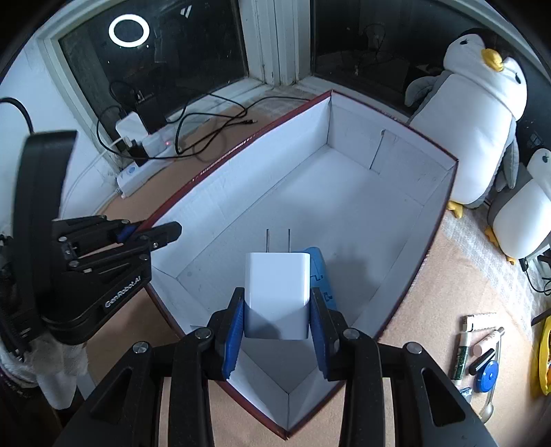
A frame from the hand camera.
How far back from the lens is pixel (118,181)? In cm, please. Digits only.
28.1
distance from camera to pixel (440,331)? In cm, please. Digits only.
17.9
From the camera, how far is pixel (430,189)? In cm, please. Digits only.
22.3
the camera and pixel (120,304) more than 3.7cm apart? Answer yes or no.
Yes
